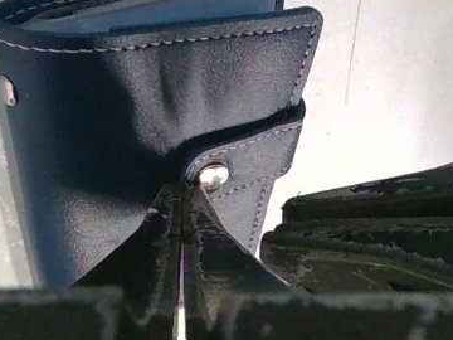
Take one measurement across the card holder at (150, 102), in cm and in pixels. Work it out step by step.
Physical size ≈ 7.6 cm
Edges: (8, 141), (303, 88)
Apparent size = √((303 − 8)² + (141 − 88)²) = 300 px
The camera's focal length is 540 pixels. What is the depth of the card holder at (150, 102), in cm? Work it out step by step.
Depth = focal length × physical size / apparent size = 540 × 7.6 / 300 = 13.7 cm
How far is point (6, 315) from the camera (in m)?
0.03
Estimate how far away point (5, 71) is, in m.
0.11
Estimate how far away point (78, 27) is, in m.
0.12
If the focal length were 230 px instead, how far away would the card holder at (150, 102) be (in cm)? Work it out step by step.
Depth = focal length × physical size / apparent size = 230 × 7.6 / 300 = 5.8 cm
